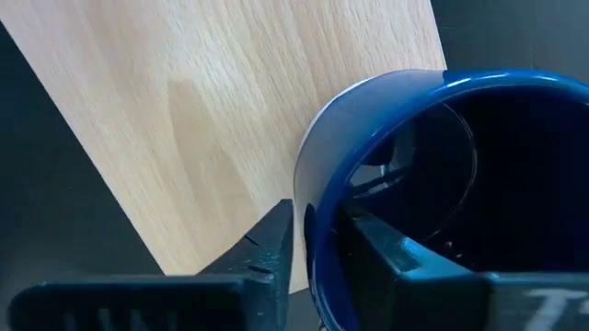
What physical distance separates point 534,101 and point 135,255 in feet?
0.88

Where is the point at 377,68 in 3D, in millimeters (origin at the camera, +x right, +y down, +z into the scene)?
(45, -53, 161)

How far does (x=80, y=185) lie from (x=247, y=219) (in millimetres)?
138

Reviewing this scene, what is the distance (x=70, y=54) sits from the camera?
147mm

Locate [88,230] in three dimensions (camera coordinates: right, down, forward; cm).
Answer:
(-16.0, 5.0, 23.2)

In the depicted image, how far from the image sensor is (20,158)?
8.41 inches

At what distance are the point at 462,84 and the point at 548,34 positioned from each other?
18.9cm

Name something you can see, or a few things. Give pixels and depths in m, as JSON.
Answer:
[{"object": "dark blue glazed ceramic mug", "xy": [433, 184], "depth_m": 0.170}]

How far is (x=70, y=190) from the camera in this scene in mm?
222

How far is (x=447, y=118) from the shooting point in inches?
6.22

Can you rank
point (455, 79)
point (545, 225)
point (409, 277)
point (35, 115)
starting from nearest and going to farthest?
point (409, 277)
point (455, 79)
point (545, 225)
point (35, 115)

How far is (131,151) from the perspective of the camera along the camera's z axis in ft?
0.53

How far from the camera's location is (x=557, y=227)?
0.396ft

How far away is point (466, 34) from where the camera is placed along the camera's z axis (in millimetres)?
199

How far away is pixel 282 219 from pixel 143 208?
12.1 centimetres

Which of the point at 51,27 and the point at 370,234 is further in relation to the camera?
the point at 51,27

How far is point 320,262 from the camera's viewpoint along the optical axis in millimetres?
90

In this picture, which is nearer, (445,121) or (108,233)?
(445,121)
